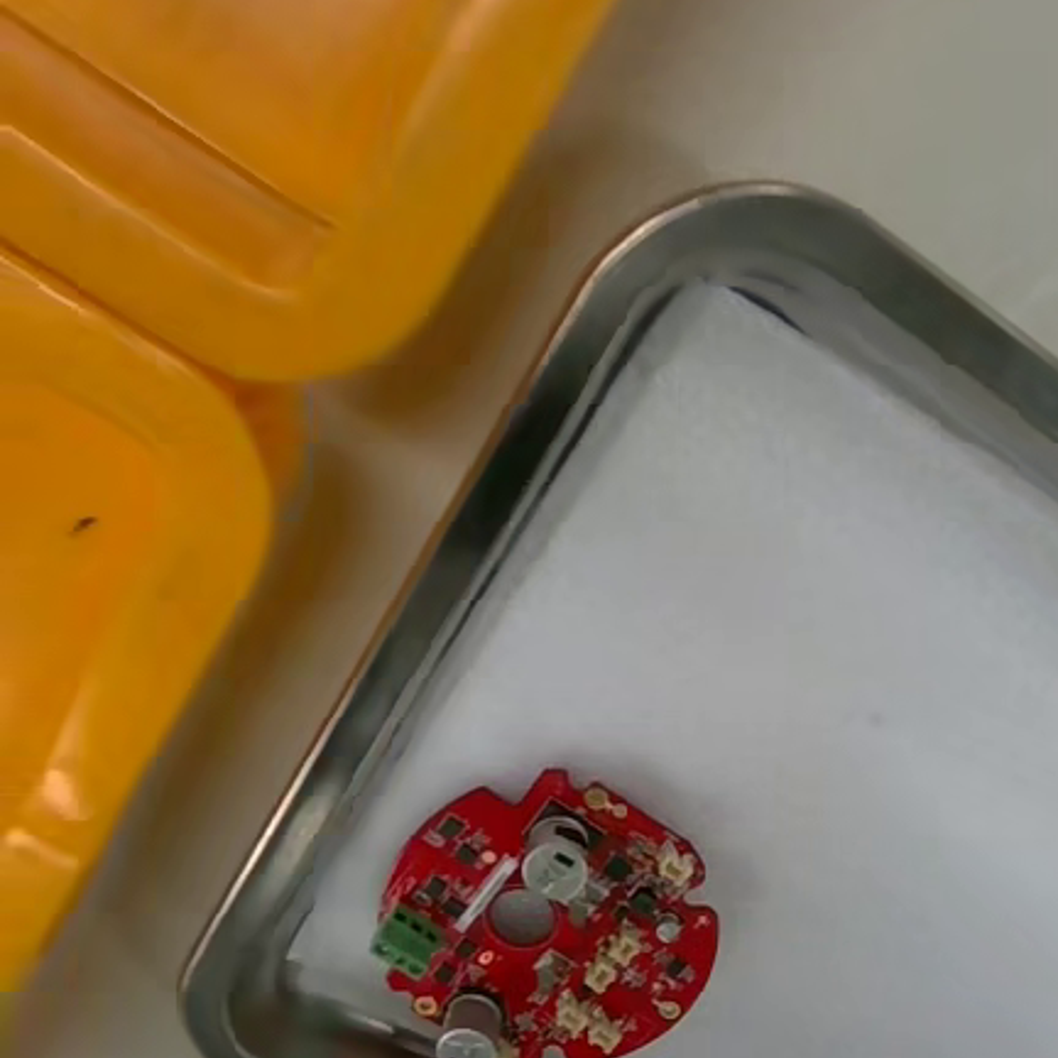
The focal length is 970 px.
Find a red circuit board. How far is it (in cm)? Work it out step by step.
Position in the image: (586, 926)
Edges: (415, 836), (682, 1013)
Apparent span = √((682 − 415)² + (1013 − 836)²) = 320 px
True span ≈ 9.1 cm
Distance = focal length × true span / apparent span = 970 × 9.1 / 320 = 27.6 cm
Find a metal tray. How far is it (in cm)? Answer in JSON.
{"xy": [243, 997], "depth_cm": 25.3}
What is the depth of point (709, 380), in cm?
21.0
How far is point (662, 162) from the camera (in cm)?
19.7
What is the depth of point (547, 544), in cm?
22.4
